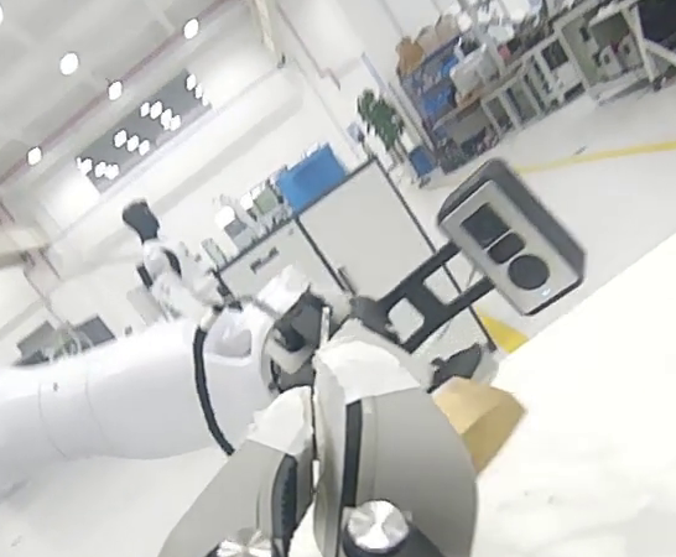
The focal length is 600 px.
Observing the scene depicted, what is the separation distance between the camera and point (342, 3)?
21.041 ft

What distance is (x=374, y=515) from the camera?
3.70 inches

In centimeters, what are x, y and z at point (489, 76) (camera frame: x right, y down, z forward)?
(148.1, -195.1, 621.5)

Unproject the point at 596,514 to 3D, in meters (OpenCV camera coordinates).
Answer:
(0.161, 0.141, 0.355)

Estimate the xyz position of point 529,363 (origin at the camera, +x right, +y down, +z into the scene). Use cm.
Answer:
(18.5, 7.8, 57.4)

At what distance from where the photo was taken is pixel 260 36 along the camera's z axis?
22.785ft

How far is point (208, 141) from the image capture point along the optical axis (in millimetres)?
6747

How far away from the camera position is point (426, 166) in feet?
21.686

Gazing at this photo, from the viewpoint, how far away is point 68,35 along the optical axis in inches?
228.46

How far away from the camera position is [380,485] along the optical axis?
0.103 meters

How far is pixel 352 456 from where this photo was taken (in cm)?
10.6

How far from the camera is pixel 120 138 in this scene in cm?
669.5

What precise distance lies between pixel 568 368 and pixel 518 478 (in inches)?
5.21
